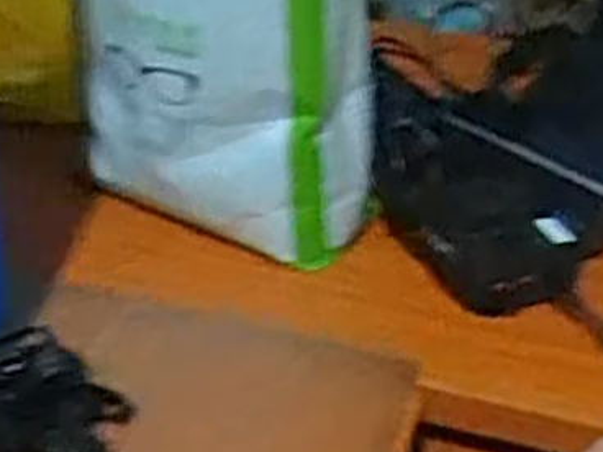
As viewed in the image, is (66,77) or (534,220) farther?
(66,77)

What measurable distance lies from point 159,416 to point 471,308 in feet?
0.731

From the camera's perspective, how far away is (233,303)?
74.8cm

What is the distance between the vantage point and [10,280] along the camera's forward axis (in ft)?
2.430

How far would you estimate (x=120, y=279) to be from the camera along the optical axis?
75.1cm

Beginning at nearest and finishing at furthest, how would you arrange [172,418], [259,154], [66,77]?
[172,418]
[259,154]
[66,77]

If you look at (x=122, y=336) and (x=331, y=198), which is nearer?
(x=122, y=336)

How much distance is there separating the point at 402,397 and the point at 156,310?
0.163 metres

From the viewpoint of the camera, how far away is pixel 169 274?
0.761 m

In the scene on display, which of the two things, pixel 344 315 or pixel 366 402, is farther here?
pixel 344 315

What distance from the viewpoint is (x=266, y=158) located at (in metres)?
0.732

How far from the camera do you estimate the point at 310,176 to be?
74.6 cm

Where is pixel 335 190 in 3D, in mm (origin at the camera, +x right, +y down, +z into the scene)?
(21, -23, 762)

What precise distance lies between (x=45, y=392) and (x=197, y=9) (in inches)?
9.70

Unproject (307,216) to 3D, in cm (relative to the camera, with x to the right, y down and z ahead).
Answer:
(0.3, -0.6, 76.3)

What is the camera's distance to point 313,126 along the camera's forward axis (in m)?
0.723

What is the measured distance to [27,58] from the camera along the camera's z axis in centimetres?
89.5

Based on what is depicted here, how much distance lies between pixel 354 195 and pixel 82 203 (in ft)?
0.645

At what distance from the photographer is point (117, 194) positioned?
0.815 m

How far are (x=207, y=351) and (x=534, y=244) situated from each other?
0.225 metres

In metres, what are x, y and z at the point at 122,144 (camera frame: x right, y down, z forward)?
(-0.118, -0.053, 0.769)

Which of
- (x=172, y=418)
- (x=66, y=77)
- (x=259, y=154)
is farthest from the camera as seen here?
(x=66, y=77)

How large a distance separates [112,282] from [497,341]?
9.51 inches
